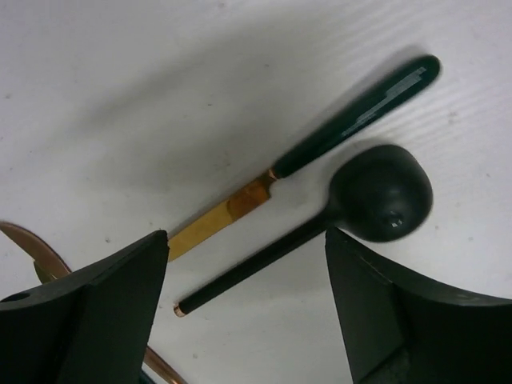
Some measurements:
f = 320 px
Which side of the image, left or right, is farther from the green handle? left
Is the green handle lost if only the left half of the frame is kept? yes
